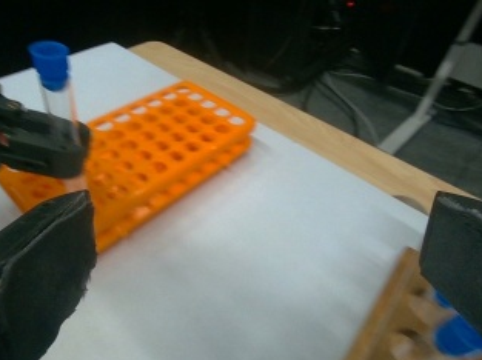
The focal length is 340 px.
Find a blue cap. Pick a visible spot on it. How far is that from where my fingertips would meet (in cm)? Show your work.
Where the fingertips would meet: pixel (249, 203), depth ~ 11.2 cm
Blue cap: pixel (50, 53), depth ~ 15.9 cm
Forward = object depth - fingertip depth = 15.9 - 11.2 = 4.7 cm
Right of the fingertips ~ -9.2 cm
Down from the fingertips ~ -6.9 cm
Straight-line distance = sqrt(forward**2 + right**2 + down**2) = sqrt(4.7**2 + (-9.2)**2 + (-6.9)**2) = 12.4 cm
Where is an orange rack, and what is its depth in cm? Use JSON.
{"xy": [167, 140], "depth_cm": 34.2}
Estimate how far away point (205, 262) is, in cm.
30.1
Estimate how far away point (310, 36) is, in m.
1.601
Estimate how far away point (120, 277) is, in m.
0.286
